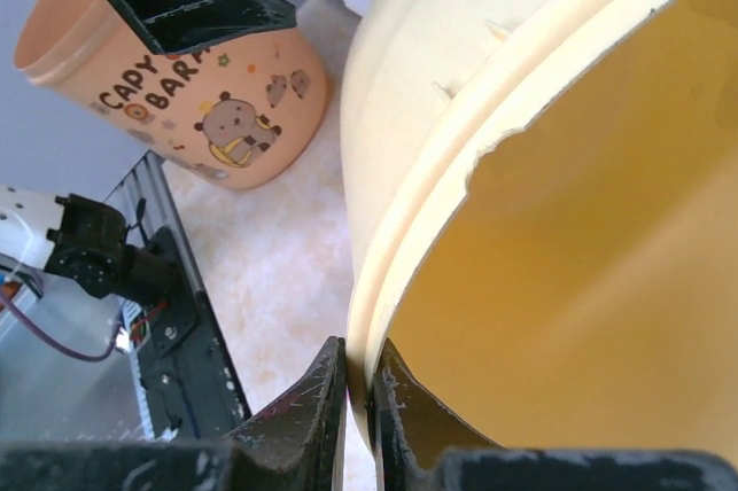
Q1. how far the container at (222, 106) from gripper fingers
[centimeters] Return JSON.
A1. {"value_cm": 41.8}

